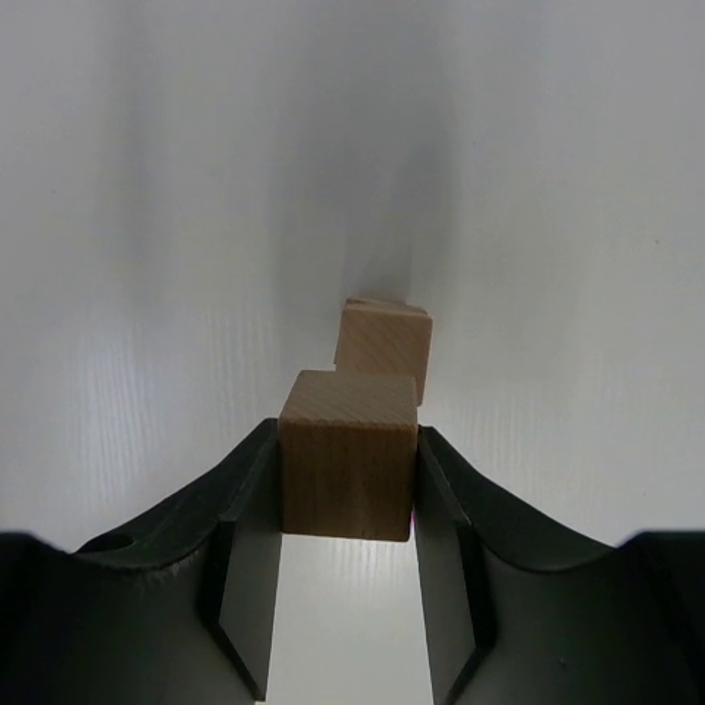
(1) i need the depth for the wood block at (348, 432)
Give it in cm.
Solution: Around 12.4 cm.
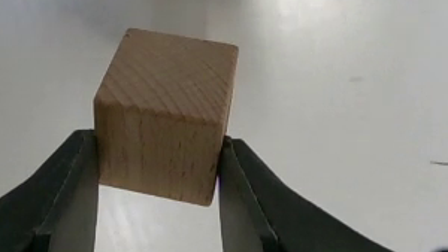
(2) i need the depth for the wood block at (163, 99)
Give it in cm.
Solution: Around 13.1 cm.
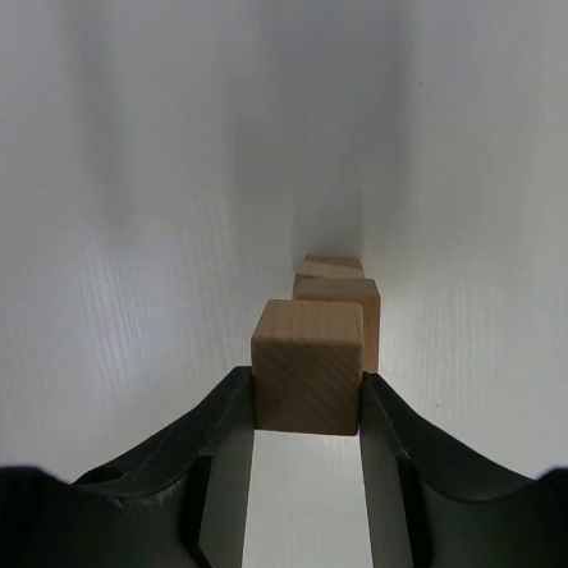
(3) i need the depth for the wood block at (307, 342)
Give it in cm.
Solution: Around 13.7 cm.
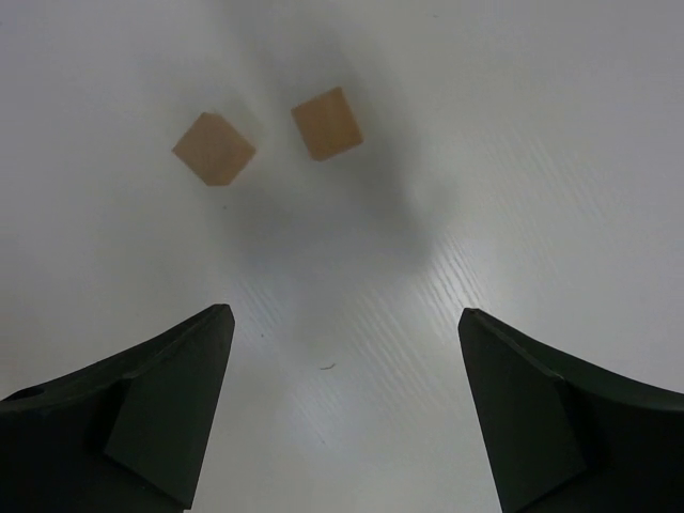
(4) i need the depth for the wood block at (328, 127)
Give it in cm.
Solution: Around 22.8 cm.
